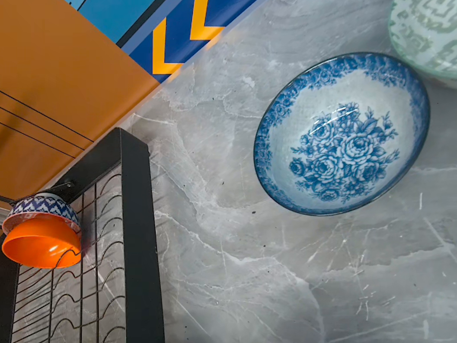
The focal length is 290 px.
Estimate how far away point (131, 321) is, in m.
0.296
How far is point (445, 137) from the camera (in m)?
0.212
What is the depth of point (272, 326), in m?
0.260
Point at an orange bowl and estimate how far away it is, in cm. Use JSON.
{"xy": [25, 248], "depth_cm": 46.9}
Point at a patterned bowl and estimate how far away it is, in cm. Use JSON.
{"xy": [39, 203], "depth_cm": 43.8}
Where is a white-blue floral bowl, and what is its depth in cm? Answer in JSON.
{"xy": [342, 129], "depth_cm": 25.1}
